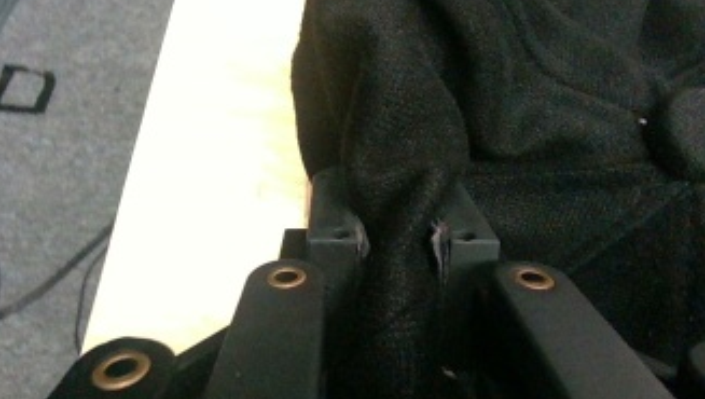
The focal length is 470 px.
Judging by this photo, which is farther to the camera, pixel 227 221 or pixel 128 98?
pixel 128 98

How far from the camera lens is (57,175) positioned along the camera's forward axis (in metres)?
0.82

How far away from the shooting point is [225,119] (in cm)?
21.6

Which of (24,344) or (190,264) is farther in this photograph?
(24,344)

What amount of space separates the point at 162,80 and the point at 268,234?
9.5 cm

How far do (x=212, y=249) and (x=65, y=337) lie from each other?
0.67 m

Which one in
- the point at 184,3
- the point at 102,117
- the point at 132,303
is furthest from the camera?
the point at 102,117

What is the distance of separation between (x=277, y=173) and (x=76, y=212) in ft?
2.42

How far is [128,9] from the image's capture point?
3.377 feet

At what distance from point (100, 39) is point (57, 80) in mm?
134

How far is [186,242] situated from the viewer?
188 mm

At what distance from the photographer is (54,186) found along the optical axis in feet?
2.65

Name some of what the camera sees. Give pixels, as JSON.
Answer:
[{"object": "cap", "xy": [550, 93]}]

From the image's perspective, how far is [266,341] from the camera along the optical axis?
0.198 feet

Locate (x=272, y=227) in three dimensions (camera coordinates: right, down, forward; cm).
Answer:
(-3.4, 1.2, 19.6)

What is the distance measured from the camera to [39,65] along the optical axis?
0.92 meters

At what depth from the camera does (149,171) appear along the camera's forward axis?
0.20 metres

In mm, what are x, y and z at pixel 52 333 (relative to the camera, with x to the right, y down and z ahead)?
(-460, 205, 704)
